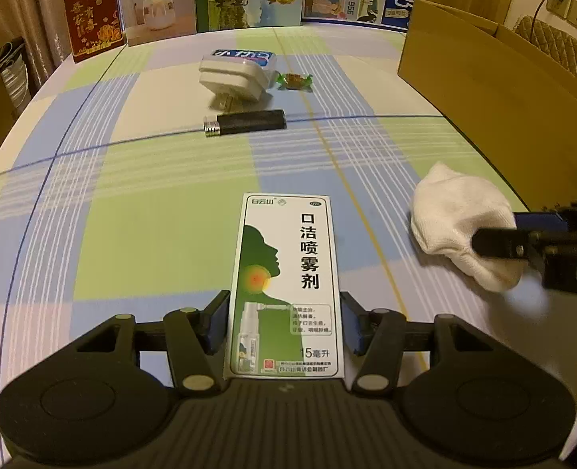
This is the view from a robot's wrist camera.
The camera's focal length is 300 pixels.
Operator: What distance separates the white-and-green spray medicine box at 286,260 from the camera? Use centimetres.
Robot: Estimated at 15 centimetres.
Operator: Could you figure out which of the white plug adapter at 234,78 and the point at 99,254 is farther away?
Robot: The white plug adapter at 234,78 is more distant.
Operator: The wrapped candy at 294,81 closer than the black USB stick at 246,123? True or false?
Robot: false
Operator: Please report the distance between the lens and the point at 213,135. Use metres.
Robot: The camera is 0.27 metres from the point at 213,135.
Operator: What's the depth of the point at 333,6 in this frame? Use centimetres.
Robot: 48 centimetres from the camera.
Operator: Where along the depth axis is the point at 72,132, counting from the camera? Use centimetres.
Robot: Its depth is about 26 centimetres.
